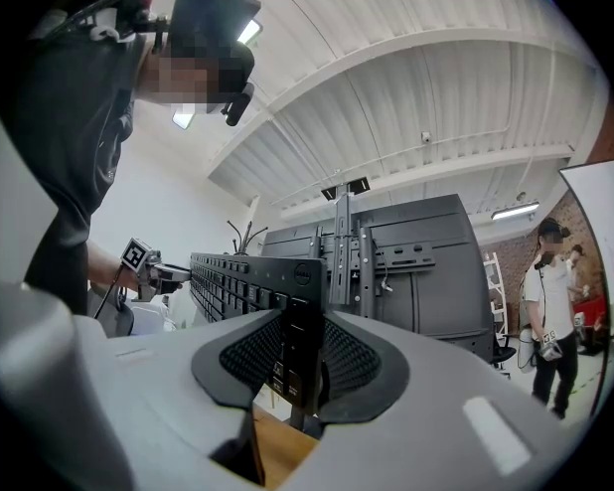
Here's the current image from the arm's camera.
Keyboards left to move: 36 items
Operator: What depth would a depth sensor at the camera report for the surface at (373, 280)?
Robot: 0.45 m.
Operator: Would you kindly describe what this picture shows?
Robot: A fisheye view from a gripper shows its dark, ridged jaws holding a black keyboard, with a person leaning in at the left, the back of a large mounted screen behind, and other people in the background at the right of a white-ceilinged room.
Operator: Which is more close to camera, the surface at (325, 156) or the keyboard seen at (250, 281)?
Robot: The keyboard seen at (250, 281).
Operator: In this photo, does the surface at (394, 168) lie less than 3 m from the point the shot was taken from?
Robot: Yes.
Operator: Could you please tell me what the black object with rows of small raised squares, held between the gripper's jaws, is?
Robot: A computer keyboard
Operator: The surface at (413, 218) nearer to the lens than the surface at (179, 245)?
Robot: Yes.
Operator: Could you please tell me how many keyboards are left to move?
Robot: There are 36 keyboards left to move.
